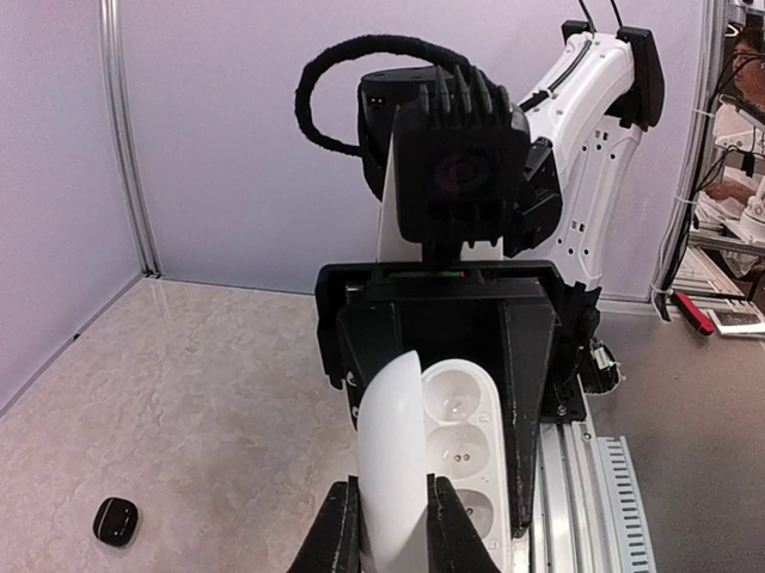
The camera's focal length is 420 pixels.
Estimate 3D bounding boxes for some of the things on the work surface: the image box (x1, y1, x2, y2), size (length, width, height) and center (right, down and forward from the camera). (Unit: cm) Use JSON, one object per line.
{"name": "small black cube", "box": [93, 498, 139, 547], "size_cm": [4.9, 4.1, 2.2], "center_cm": [-26.6, 23.9, 31.9]}

